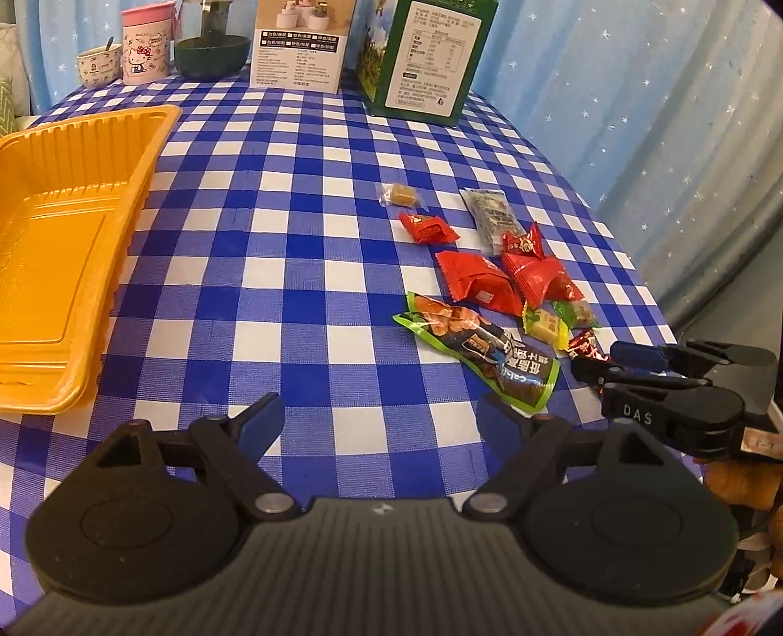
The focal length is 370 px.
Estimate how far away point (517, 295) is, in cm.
26.8
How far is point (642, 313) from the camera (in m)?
0.31
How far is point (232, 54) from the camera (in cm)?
41.9
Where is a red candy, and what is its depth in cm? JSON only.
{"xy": [542, 281], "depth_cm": 26.0}
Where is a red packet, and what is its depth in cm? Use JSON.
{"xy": [474, 279], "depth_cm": 24.6}
